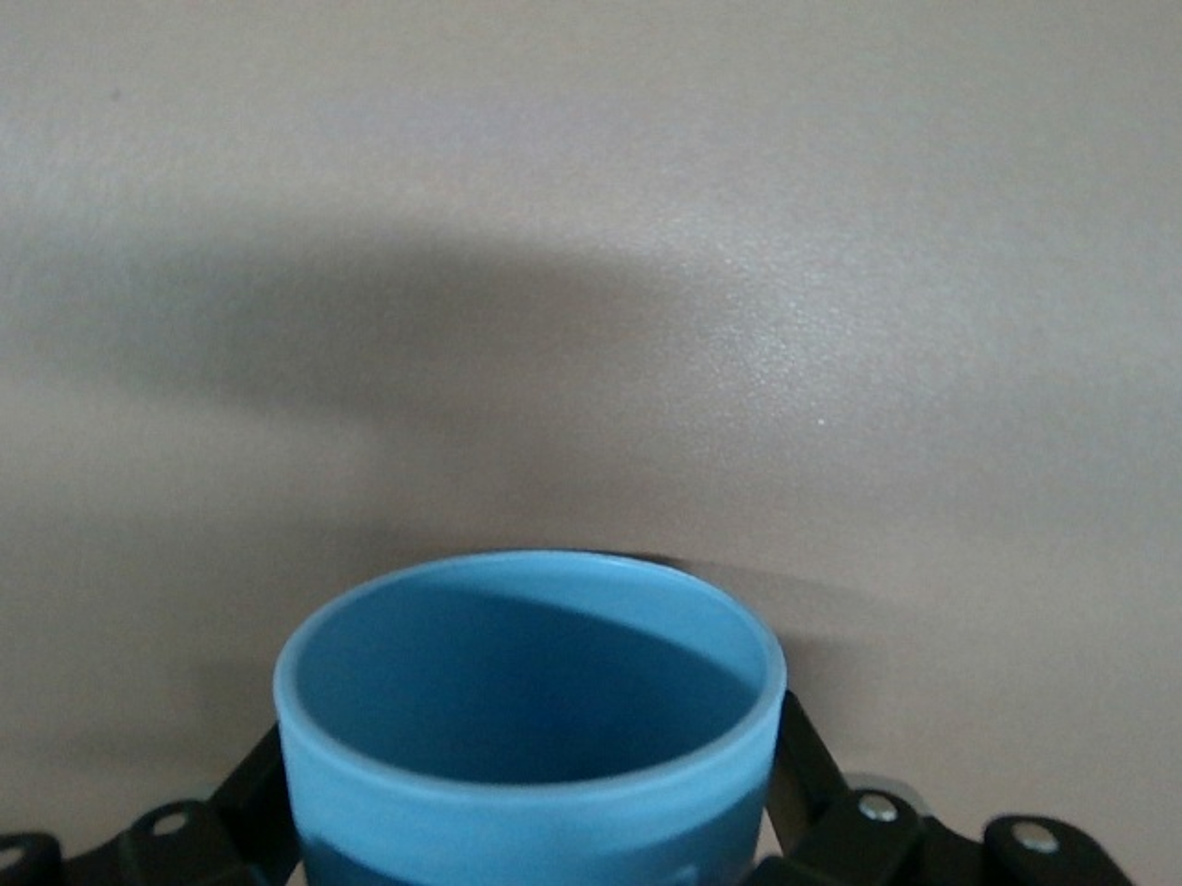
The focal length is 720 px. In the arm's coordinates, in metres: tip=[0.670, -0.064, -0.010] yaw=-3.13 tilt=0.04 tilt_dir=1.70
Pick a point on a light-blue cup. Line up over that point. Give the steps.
Light-blue cup: pixel (523, 718)
Going straight down, the gripper lands at: (548, 705)
Gap right in the picture: about -0.004 m
Gap up in the picture: about 0.003 m
Picture right, in the arm's axes = (cos(yaw), sin(yaw)) = (cos(-3.13), sin(-3.13)) = (-1.000, -0.012)
Picture up, in the arm's axes = (-sin(yaw), cos(yaw)) = (0.012, -1.000)
Move = gap right * picture right + gap up * picture up = -0.004 * (-1.000, -0.012) + 0.003 * (0.012, -1.000) = (0.004, -0.003) m
New position = tip + move = (0.670, -0.064) + (0.004, -0.003) = (0.674, -0.067) m
Distance to move = sqrt(0.004^2 + (-0.003)^2) = 0.005 m
Lined up already (within 0.02 m)? 0.005 < 0.02, so yes
